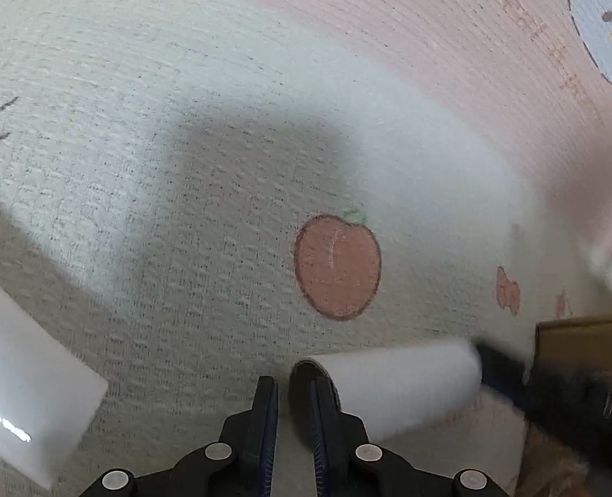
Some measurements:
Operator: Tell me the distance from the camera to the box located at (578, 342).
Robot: About 25.2 centimeters.
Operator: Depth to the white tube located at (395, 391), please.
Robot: About 12.7 centimeters.
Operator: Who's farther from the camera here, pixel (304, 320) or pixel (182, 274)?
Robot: Pixel (304, 320).
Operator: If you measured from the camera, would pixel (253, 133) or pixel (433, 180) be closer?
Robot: Pixel (253, 133).
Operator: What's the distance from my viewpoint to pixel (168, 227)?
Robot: About 13.3 centimeters.
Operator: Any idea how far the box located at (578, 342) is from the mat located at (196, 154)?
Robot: About 36.5 centimeters.
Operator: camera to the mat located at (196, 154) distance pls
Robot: About 14.6 centimeters.
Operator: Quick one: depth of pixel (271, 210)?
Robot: About 15.9 centimeters.
